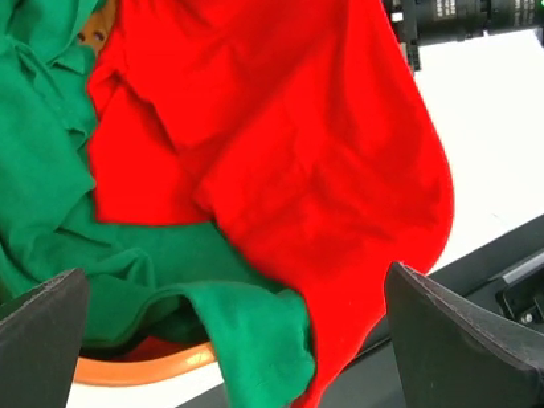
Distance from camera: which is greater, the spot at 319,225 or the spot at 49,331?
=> the spot at 319,225
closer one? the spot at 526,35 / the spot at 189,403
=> the spot at 189,403
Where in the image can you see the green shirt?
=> 8,122
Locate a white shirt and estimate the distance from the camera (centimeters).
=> not in view
